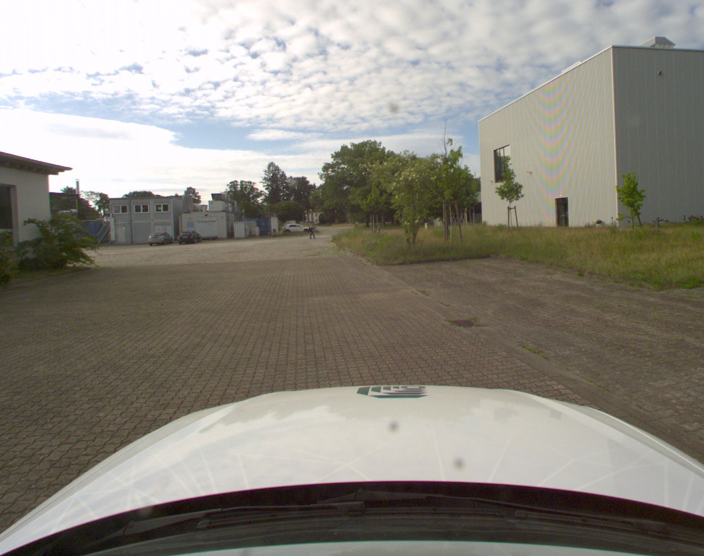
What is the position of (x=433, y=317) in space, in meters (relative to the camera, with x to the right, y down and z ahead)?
(1.43, 0.65, 7.24)

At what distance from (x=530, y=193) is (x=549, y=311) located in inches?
1615

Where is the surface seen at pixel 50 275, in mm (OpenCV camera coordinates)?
(-10383, -177, 15600)

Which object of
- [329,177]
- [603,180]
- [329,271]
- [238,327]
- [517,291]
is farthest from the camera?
[329,177]

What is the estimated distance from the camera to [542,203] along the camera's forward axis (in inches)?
1625

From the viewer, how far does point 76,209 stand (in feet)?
204

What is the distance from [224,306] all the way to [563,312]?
6.41 meters

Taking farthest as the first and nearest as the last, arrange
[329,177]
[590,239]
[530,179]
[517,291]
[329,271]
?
[329,177] > [530,179] > [590,239] > [329,271] > [517,291]

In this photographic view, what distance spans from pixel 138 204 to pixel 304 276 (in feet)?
163

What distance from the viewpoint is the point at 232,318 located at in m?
7.86

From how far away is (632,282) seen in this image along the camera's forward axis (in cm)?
842

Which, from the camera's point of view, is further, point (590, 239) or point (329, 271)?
point (590, 239)

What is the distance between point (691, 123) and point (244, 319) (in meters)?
39.8

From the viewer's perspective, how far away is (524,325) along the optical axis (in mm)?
6208

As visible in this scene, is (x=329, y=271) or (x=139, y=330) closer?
(x=139, y=330)

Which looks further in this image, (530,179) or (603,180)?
(530,179)

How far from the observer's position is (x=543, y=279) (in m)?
10.1

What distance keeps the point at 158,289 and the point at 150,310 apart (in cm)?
300

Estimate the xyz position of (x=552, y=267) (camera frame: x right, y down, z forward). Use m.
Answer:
(5.61, -0.28, 11.26)

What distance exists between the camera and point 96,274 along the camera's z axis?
16141 millimetres

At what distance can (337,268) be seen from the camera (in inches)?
587

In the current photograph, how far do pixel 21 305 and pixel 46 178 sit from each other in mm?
10208

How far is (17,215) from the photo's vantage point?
16.0m
